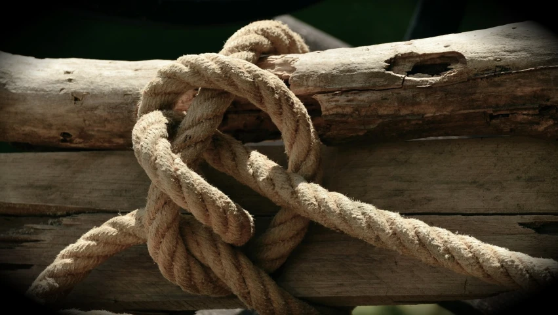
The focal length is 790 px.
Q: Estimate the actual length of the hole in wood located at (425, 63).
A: My estimate is 5.9 cm.
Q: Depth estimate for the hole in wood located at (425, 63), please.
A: 58.2 cm or so.
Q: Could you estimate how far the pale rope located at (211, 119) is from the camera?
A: 57.3 cm, roughly.
